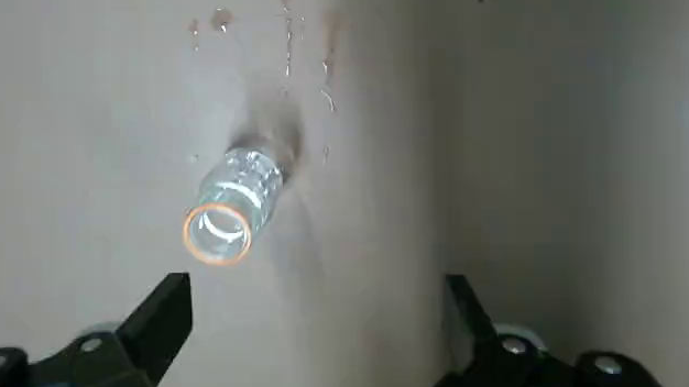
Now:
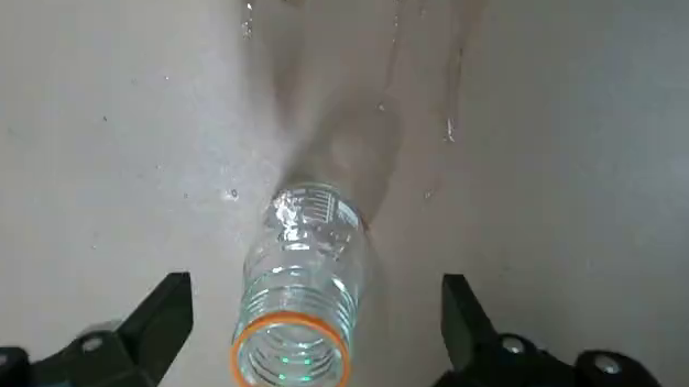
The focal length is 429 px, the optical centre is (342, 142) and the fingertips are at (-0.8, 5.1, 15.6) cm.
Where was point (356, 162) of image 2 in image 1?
[275, 131]
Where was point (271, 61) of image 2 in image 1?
[211, 67]
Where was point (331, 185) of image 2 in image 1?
[260, 148]
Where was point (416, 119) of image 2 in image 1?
[310, 98]
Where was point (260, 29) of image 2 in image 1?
[202, 47]
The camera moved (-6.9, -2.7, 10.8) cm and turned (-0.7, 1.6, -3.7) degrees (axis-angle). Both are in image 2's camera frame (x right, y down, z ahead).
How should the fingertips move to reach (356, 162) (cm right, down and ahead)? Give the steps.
Match in image 1: (275, 131)
Lens distortion: small
With the camera's turn undone = (275, 131) rotated by (0.7, -1.6, 3.7) degrees = (264, 121)
Parallax in x = 264 - 356 = -92 px
Pixels from centre = 264 - 342 = -78 px
Depth = (focal length * move right - pixels from centre * move ahead) / parallax = (429 * (-6.9) - (-78) * 10.8) / (-92) = (-2960.1 - (-842.4)) / (-92) = -2117.7 / (-92) = 23.0 cm
Right of the camera = (x - centre x) * depth / focal length = (356 - 342) * 23.0 / 429 = 0.8 cm
Down from the camera = (y - centre y) * depth / focal length = (162 - 142) * 23.0 / 429 = 1.1 cm
Offset = (right, down, depth) - fingertips = (0.8, 1.1, 23.0) - (-0.8, 5.1, 15.6) = (1.6, -4.0, 7.4) cm
Would the fingertips close on that exact spot? no
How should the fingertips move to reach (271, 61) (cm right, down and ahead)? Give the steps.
Match in image 1: (211, 67)
Lens distortion: small
With the camera's turn undone = (211, 67) rotated by (0.7, -1.6, 3.7) degrees = (203, 52)
Parallax in x = 203 - 271 = -68 px
Pixels from centre = 203 - 342 = -139 px
Depth = (focal length * move right - pixels from centre * move ahead) / parallax = (429 * (-6.9) - (-139) * 10.8) / (-68) = (-2960.1 - (-1501.2)) / (-68) = -1458.9 / (-68) = 21.5 cm
Right of the camera = (x - centre x) * depth / focal length = (271 - 342) * 21.5 / 429 = -3.6 cm
Down from the camera = (y - centre y) * depth / focal length = (61 - 142) * 21.5 / 429 = -4.1 cm
Offset = (right, down, depth) - fingertips = (-3.6, -4.1, 21.5) - (-0.8, 5.1, 15.6) = (-2.8, -9.2, 5.9) cm
Would the fingertips close on that exact spot? no
